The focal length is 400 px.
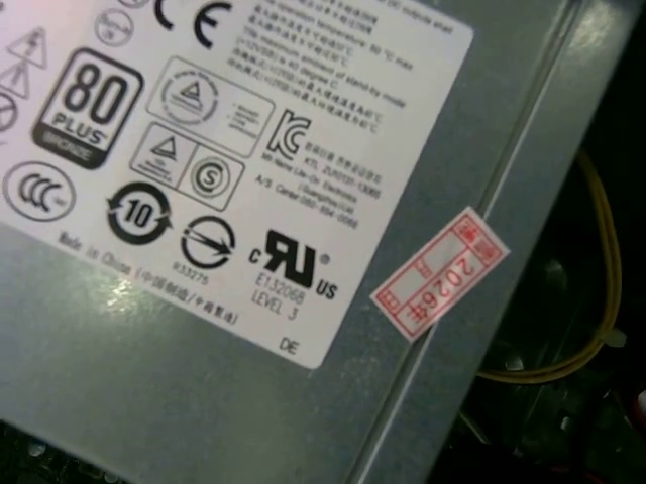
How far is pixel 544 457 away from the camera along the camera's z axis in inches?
7.42

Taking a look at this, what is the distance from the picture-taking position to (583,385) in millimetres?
190

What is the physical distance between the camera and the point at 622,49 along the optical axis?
0.05 meters

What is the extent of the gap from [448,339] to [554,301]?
0.611ft

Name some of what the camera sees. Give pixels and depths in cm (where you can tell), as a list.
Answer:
- grey power supply (483, 150): 4.5 cm
- yellow wire (615, 282)
- red-and-white sticker (439, 273): 4.4 cm

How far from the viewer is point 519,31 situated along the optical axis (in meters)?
0.04

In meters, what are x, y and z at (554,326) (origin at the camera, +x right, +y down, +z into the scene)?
(0.115, 0.039, 0.197)

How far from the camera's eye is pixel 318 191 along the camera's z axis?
1.73 inches

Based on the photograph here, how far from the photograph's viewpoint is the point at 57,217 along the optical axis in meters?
0.04

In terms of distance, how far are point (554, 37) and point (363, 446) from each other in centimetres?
5.1

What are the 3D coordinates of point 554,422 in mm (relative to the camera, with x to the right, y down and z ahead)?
(111, 84, 189)

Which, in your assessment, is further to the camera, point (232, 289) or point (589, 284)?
point (589, 284)

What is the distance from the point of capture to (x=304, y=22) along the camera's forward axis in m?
0.04

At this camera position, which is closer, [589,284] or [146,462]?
[146,462]

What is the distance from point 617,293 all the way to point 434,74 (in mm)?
104

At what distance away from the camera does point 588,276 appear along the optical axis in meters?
0.20
